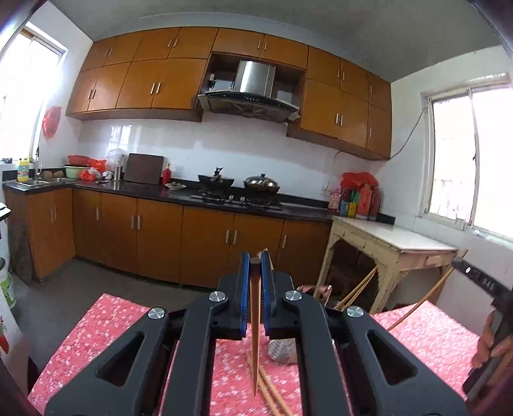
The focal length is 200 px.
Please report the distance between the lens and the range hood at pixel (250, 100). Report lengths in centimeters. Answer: 142cm
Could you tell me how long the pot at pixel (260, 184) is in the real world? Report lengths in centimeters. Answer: 28cm
